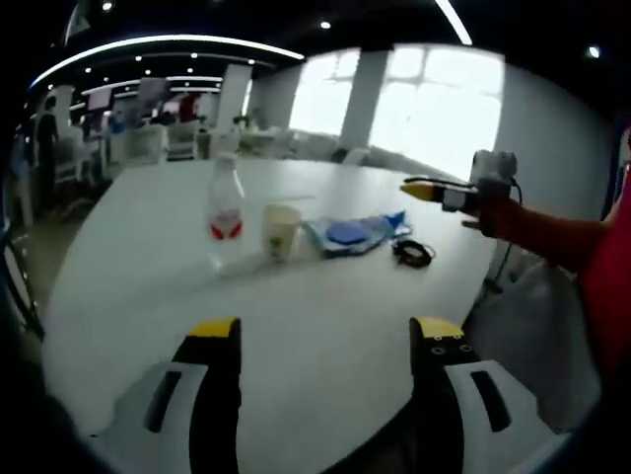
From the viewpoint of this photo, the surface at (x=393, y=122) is 2513 millimetres away.
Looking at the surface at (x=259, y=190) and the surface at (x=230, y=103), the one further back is the surface at (x=230, y=103).
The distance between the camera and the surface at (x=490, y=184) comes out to 230 millimetres.
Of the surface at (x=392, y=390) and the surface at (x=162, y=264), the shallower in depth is the surface at (x=392, y=390).
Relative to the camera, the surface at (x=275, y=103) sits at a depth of 4489 millimetres.
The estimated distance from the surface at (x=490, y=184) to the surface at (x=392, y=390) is 306 millimetres.
